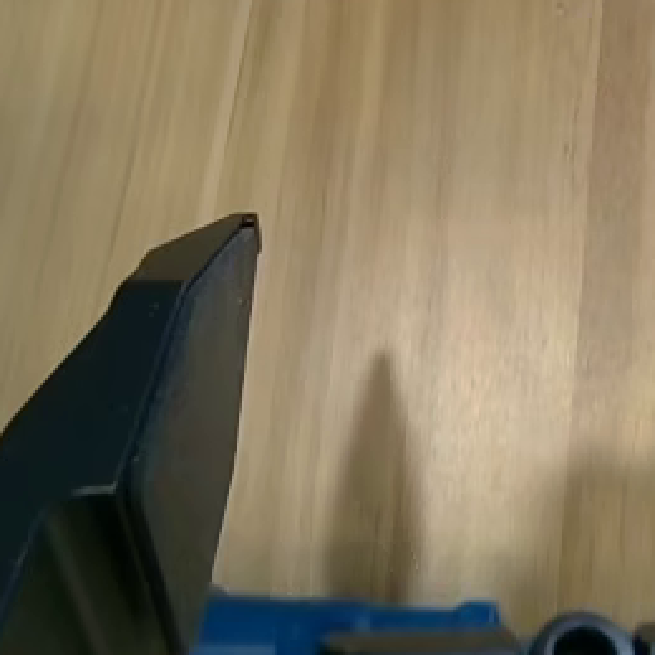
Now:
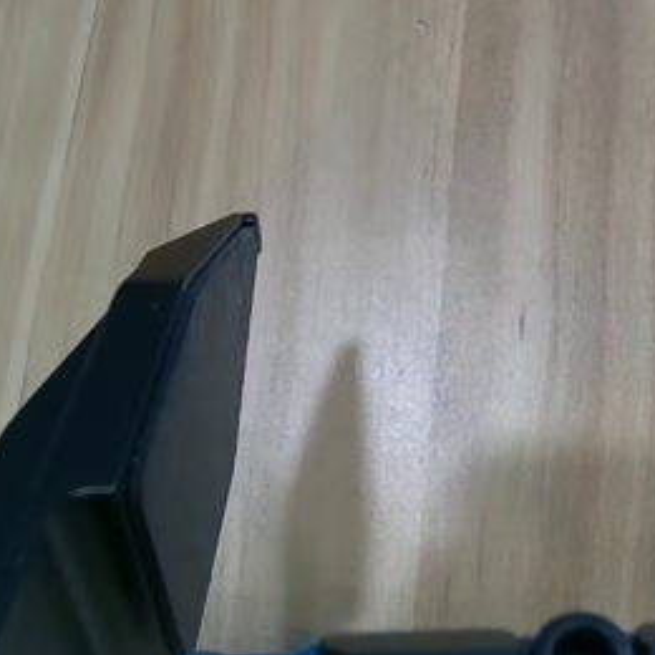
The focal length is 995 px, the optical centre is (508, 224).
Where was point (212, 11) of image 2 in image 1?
out of view
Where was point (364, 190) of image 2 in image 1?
[507, 166]
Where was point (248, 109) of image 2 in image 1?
[396, 90]
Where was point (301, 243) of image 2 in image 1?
[447, 216]
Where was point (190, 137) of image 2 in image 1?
[341, 116]
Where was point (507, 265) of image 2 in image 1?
[646, 240]
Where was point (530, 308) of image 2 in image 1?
out of view
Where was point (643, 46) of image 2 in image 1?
out of view
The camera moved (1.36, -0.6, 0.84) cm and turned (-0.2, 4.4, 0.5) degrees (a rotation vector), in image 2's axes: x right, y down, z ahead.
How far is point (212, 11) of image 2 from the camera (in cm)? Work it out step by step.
In image 1: out of view, so can't triangulate
Estimated depth ≈ 22.3 cm
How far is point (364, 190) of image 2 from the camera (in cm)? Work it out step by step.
In image 1: (507, 166)
Lens distortion: small
Corrected for the turn = (507, 166) rotated by (0.2, -4.4, -0.5) degrees = (430, 163)
Parallax in x = 430 - 364 = 66 px
Pixels from centre = 430 - 508 = -78 px
Depth = (focal length * move right - pixels from centre * move ahead) / parallax = (995 * 1.36 - (-78) * 0.84) / 66 = (1353.2 - (-65.52)) / 66 = 1418.72 / 66 = 21.5 cm
